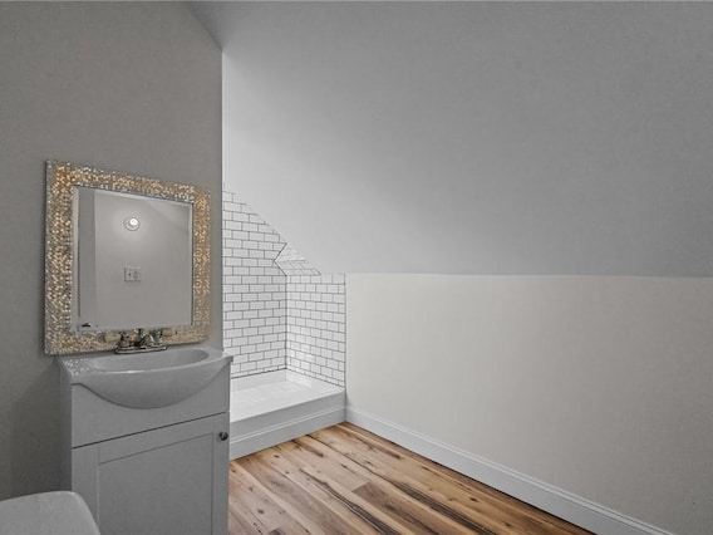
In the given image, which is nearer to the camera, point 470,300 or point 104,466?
point 104,466

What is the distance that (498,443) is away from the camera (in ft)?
8.32

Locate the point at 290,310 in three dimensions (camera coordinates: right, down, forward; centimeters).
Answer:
(-66, 43, 420)

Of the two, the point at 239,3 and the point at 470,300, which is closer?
the point at 239,3

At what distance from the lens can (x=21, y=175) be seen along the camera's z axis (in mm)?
1475

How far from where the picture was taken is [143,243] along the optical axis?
178 centimetres

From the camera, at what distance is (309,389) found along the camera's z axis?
3794 mm

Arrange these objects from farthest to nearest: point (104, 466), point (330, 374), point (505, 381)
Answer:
1. point (330, 374)
2. point (505, 381)
3. point (104, 466)

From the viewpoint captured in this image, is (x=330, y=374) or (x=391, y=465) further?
(x=330, y=374)

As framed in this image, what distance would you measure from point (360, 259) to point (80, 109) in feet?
6.64

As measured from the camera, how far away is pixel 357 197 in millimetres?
2571

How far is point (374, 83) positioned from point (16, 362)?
173 cm

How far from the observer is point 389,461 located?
9.36 feet

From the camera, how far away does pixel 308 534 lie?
207 cm

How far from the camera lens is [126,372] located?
1.39 meters

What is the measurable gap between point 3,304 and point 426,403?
95.7 inches

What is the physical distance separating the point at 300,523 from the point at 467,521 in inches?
34.0

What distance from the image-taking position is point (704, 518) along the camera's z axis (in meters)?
1.82

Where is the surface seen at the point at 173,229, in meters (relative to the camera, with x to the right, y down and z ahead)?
(-0.82, -0.17, 1.87)

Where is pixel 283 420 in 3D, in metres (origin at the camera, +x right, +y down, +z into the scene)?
(-0.55, 1.15, 3.15)

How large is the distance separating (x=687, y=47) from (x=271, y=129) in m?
1.93

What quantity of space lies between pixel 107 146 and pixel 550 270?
217cm

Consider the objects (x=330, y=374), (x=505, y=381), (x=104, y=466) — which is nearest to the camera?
(x=104, y=466)
